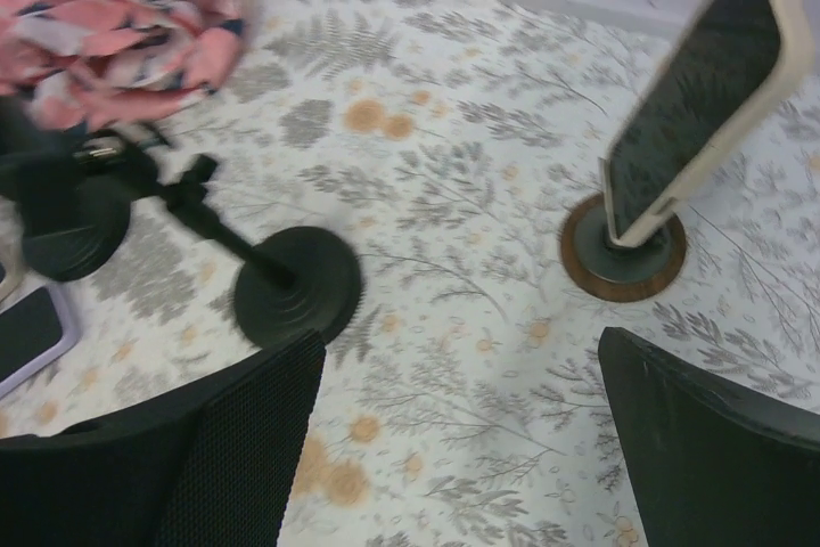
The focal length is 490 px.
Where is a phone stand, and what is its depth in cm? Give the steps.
Pixel: (622, 274)
Edges: (562, 234), (679, 269)
Apparent size = sqrt((679 - 562)^2 + (269 - 234)^2) = 122 px
Physical size: about 9.0 cm
Depth = focal length * physical size / apparent size = 490 * 9.0 / 122 = 36.1 cm
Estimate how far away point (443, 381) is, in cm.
36.2
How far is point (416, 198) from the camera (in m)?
0.427
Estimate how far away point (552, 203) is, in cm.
40.1
